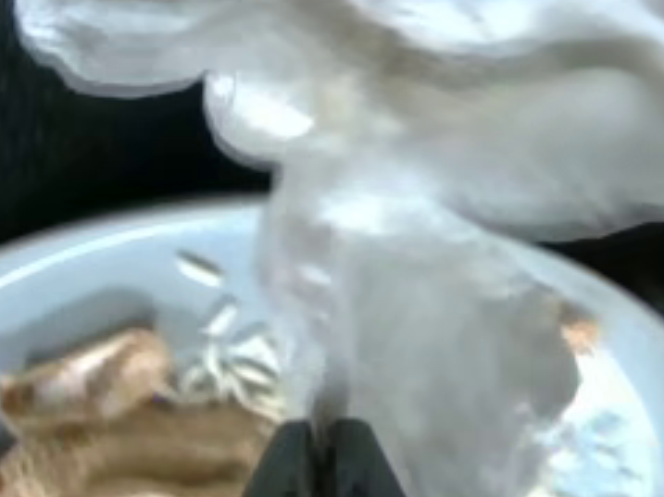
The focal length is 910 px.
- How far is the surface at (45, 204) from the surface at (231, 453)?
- 5.1 centimeters
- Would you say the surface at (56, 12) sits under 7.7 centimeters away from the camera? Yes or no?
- no
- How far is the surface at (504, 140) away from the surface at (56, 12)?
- 6.4 centimeters
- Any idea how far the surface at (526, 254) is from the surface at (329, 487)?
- 7.2 centimeters
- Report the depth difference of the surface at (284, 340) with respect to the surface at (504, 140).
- 2.4 centimeters
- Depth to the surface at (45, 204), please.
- 13.8 centimeters
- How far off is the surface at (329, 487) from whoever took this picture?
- 8.0 centimeters
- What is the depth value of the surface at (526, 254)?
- 14.1 centimeters
